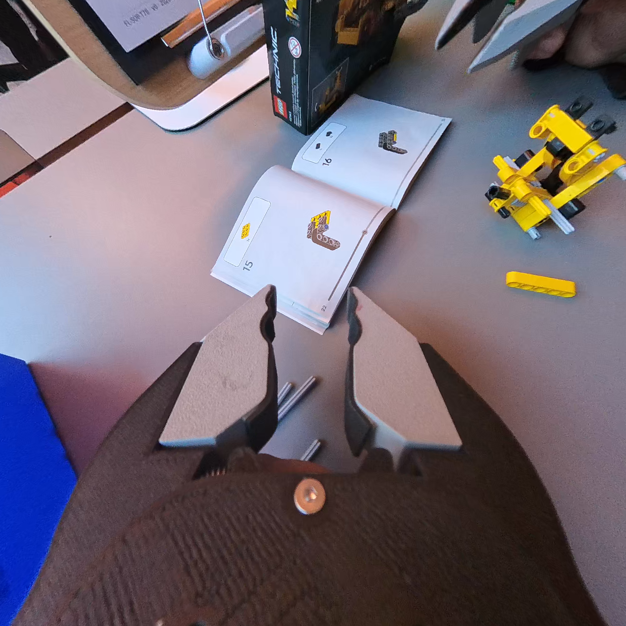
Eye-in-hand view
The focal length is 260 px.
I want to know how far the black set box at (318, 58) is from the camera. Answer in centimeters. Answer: 20.2 centimeters.
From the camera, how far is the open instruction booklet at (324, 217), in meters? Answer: 0.184 meters.
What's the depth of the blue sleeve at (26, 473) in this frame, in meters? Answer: 0.129 meters.
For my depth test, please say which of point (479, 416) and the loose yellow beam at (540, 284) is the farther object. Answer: The loose yellow beam at (540, 284).
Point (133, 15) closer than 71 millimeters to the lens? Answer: No.
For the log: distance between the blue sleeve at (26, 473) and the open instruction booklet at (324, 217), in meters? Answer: 0.215 meters.
